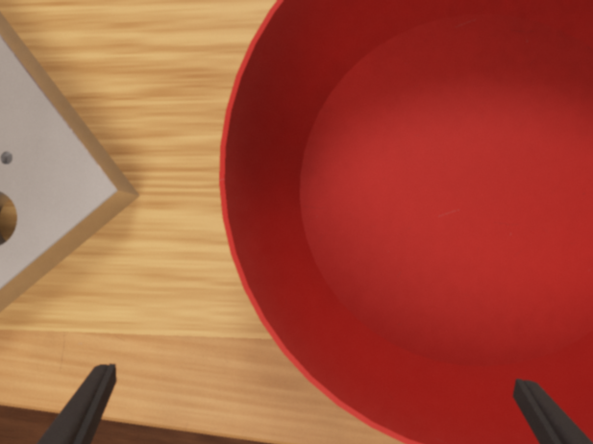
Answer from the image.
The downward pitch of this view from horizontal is 83°.
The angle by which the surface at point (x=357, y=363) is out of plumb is 17°.
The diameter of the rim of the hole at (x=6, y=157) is 6 mm.
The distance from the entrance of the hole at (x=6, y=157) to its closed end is 5 mm.
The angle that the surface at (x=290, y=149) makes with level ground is 61°.
